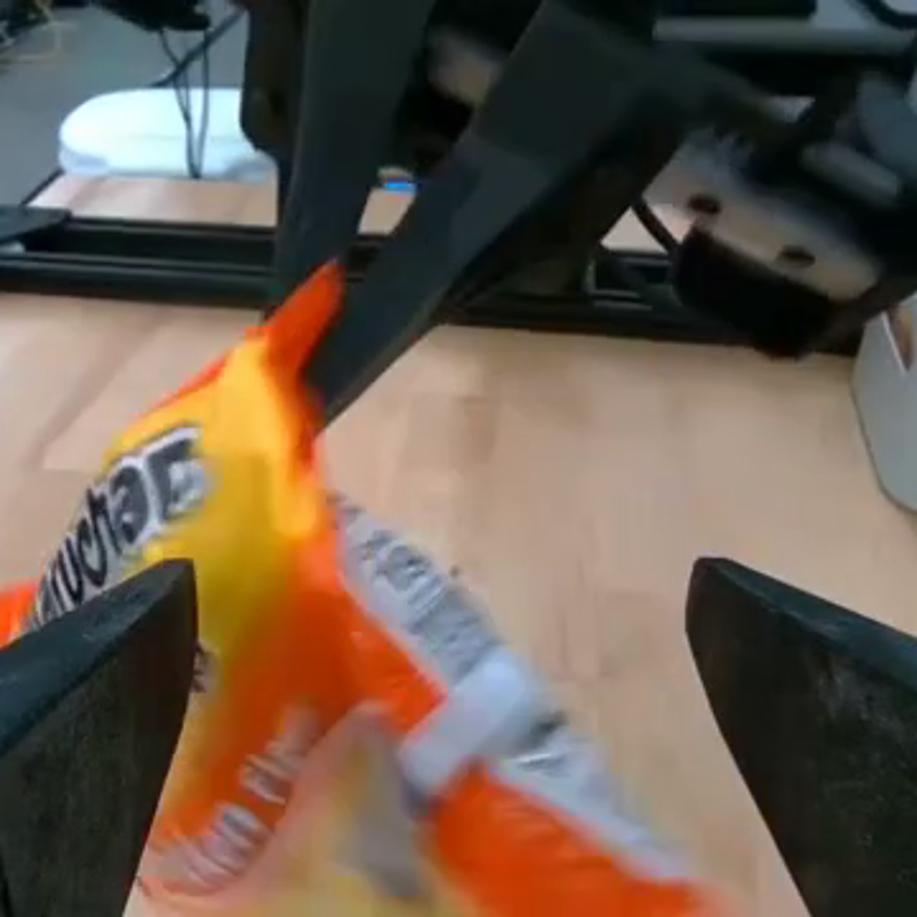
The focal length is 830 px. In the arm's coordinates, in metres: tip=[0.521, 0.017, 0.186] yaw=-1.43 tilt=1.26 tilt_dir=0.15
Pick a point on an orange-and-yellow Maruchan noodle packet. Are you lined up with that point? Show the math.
Orange-and-yellow Maruchan noodle packet: at (393, 788)
Going straight down, the gripper lands at: (448, 642)
Error right in the image ≈ -0.008 m
Error up in the image ≈ -0.016 m
Image right, in the arm's axes = (cos(yaw), sin(yaw)) = (cos(-1.43), sin(-1.43)) = (0.140, -0.990)
Image up, in the arm's axes = (-sin(yaw), cos(yaw)) = (0.990, 0.140)
Move = error right × image right + error up × image up = -0.008 × (0.140, -0.990) + (-0.016) × (0.990, 0.140) = (-0.017, 0.006) m
New position = tip + move = (0.521, 0.017) + (-0.017, 0.006) = (0.504, 0.023) m
Length of the move = √((-0.017)² + 0.006²) = 0.018 m
Lined up (within 0.02 m)? 0.018 < 0.02, so yes
